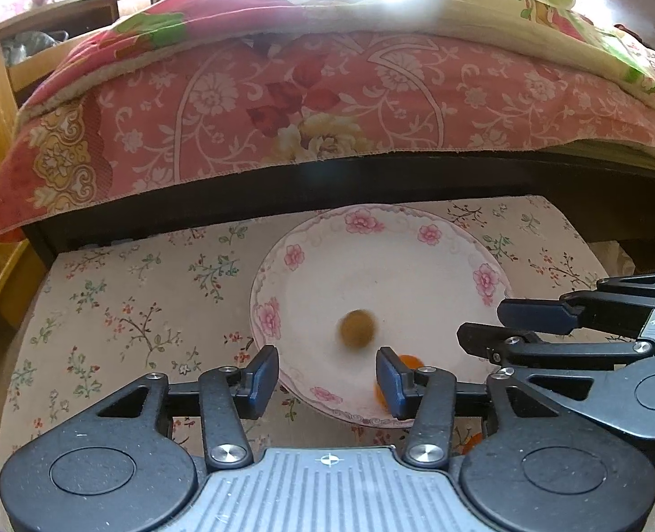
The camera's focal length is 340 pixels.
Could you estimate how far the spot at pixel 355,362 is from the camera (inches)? Roughly 8.4in.
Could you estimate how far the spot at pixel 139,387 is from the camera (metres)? 0.086m.
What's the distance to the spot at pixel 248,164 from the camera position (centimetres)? Maybe 28.4cm.
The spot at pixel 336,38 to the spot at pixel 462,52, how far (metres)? Straight line: 0.123m.
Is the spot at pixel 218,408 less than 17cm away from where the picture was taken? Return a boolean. True
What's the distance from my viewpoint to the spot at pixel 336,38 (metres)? Looks like 0.243m.
